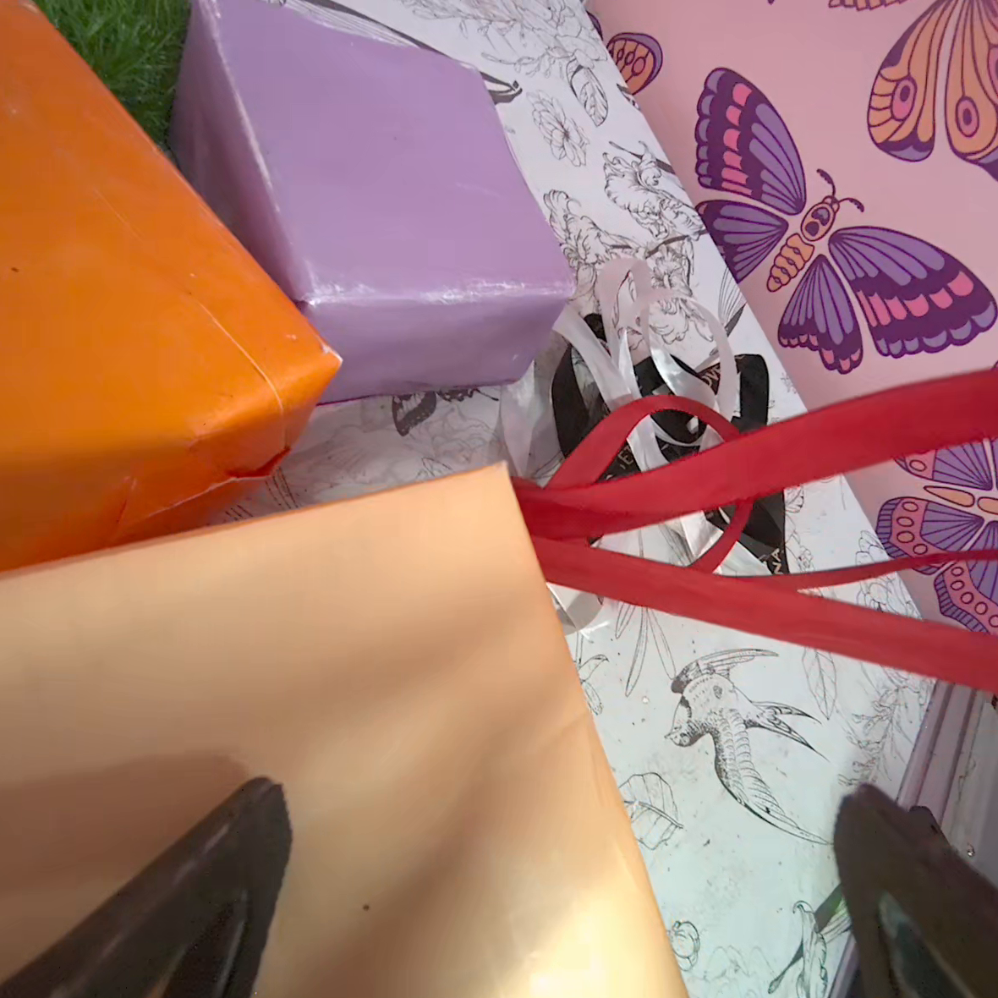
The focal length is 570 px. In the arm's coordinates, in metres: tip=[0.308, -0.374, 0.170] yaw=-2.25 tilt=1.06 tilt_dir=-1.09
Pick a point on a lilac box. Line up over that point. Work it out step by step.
Lilac box: pixel (339, 138)
Where the gripper would land: (482, 811)
Offset right in the picture ≈ -0.051 m
Offset up in the picture ≈ 0.218 m
Picture right, in the arm's axes = (cos(yaw), sin(yaw)) = (cos(-2.25), sin(-2.25)) = (-0.628, -0.778)
Picture up, in the arm's axes = (-sin(yaw), cos(yaw)) = (0.778, -0.628)
Move = offset right × picture right + offset up × picture up = -0.051 × (-0.628, -0.778) + 0.218 × (0.778, -0.628) = (0.202, -0.097) m
Goal = tip + move = (0.308, -0.374) + (0.202, -0.097) = (0.510, -0.471) m
Length of the move = √(0.202² + (-0.097)²) = 0.224 m
Already lined up (within 0.02 m)? 0.224 ≥ 0.02, so no
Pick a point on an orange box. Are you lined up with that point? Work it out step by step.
Orange box: pixel (52, 367)
Where the gripper would land: (482, 811)
Offset right in the picture ≈ -0.102 m
Offset up in the picture ≈ 0.094 m
Picture right, in the arm's axes = (cos(yaw), sin(yaw)) = (cos(-2.25), sin(-2.25)) = (-0.628, -0.778)
Picture up, in the arm's axes = (-sin(yaw), cos(yaw)) = (0.778, -0.628)
Move = offset right × picture right + offset up × picture up = -0.102 × (-0.628, -0.778) + 0.094 × (0.778, -0.628) = (0.137, 0.020) m
Goal = tip + move = (0.308, -0.374) + (0.137, 0.020) = (0.445, -0.354) m
Length of the move = √(0.137² + 0.020²) = 0.138 m
Lined up (within 0.02 m)? 0.138 ≥ 0.02, so no
